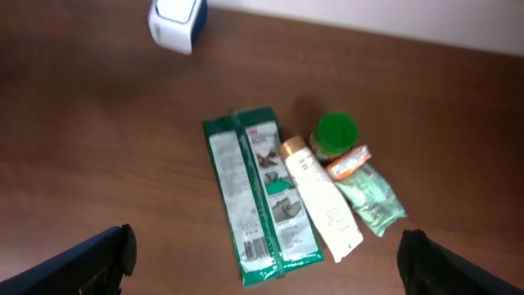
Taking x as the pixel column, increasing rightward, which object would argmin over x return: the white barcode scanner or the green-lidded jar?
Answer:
The white barcode scanner
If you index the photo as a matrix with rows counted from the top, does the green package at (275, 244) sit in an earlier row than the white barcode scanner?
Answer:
No
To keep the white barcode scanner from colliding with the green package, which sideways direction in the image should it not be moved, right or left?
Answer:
Right
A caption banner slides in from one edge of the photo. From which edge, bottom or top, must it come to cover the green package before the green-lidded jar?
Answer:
Bottom
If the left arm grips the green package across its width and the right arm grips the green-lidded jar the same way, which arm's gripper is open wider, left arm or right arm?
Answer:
Left arm
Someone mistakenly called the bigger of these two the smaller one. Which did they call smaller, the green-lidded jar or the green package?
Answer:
The green package
